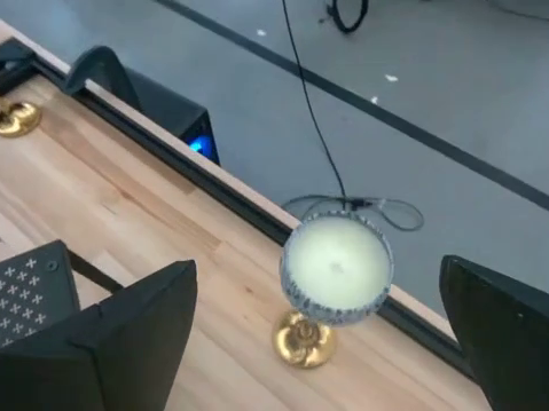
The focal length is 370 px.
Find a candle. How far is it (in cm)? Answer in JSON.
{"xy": [339, 259], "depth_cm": 20.1}
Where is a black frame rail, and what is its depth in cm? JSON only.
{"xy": [10, 63], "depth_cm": 57.8}
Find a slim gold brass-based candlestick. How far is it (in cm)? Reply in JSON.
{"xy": [16, 120], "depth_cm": 53.3}
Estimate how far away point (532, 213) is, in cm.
140.6
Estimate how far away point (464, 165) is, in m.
1.516
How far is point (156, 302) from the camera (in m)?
0.075
